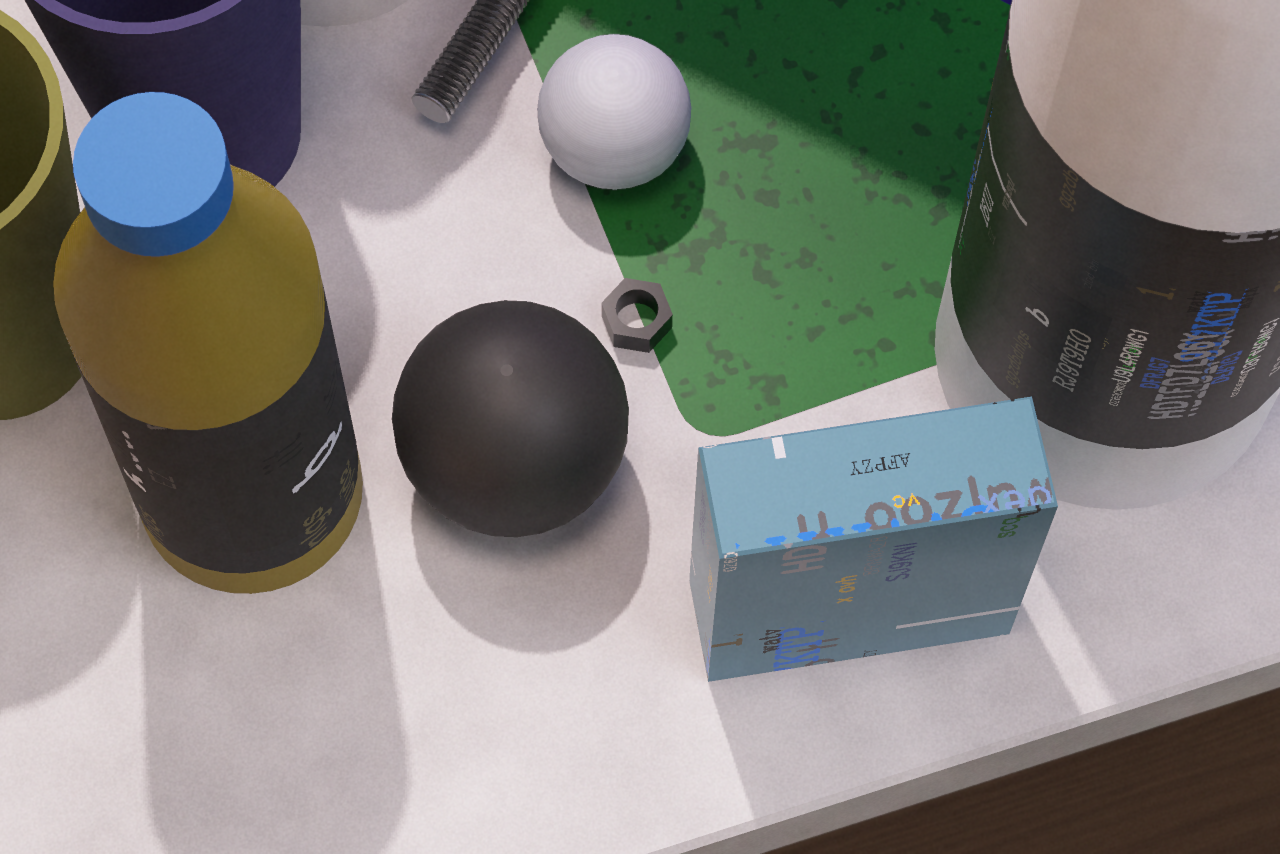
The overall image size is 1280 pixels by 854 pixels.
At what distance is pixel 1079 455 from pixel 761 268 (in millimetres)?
103

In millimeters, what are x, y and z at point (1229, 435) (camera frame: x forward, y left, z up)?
(714, -143, -2)

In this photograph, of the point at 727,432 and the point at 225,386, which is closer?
the point at 225,386

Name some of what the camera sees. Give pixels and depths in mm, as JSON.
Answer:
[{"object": "nut", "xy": [637, 296], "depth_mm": 759}, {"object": "box", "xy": [867, 537], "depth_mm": 646}]

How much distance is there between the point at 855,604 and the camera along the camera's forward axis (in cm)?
68.7

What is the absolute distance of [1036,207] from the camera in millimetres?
630

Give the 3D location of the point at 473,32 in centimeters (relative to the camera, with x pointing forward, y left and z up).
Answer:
(77.2, 4.4, 10.3)

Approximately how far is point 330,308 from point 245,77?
79mm

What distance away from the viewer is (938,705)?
72.2 cm

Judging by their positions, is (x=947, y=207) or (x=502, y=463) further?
(x=947, y=207)

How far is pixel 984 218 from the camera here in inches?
26.25

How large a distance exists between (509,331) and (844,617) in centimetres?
10.4

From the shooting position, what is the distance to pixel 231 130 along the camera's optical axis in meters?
0.73

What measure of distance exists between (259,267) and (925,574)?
6.77 inches

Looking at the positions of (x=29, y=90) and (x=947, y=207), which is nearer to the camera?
(x=29, y=90)

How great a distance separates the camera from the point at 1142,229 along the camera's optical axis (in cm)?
60.6

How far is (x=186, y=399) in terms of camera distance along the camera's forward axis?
620 millimetres

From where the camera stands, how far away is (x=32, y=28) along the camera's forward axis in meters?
0.79
